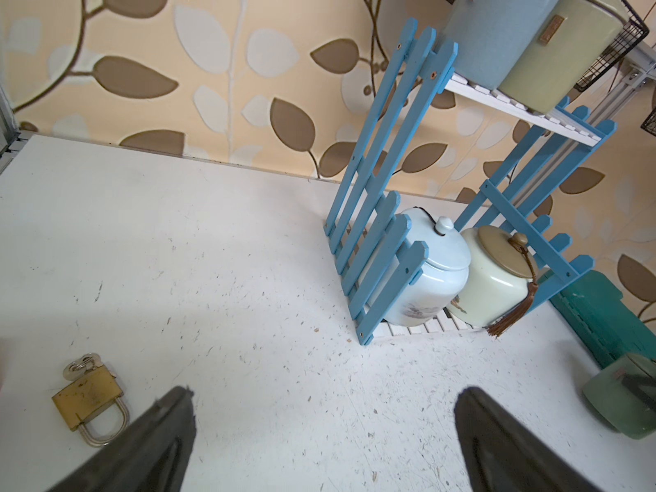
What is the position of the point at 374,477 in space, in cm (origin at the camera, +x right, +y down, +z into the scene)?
(4.5, 21.0, 26.7)

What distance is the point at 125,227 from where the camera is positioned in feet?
1.147

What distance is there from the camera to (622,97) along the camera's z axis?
0.671 metres

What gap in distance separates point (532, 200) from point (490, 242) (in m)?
0.123

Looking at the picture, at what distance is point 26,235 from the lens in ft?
0.987

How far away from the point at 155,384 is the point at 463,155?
0.757m

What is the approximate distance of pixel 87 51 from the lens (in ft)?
1.237

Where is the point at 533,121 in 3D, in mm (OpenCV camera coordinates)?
(234, -133, 312)

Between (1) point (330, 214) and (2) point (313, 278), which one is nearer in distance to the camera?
(2) point (313, 278)

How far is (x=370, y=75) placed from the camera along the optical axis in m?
0.500

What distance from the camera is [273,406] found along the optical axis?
10.86 inches

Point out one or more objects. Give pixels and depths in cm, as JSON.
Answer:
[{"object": "padlock", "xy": [88, 396], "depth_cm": 22.4}]

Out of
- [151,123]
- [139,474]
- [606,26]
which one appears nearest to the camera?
[139,474]

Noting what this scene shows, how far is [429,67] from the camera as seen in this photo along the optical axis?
0.869ft

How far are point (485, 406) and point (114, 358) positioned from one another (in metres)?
0.306

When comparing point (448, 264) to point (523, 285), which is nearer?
point (448, 264)

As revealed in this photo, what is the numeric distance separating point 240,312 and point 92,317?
141 mm

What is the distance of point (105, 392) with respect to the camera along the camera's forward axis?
0.755ft
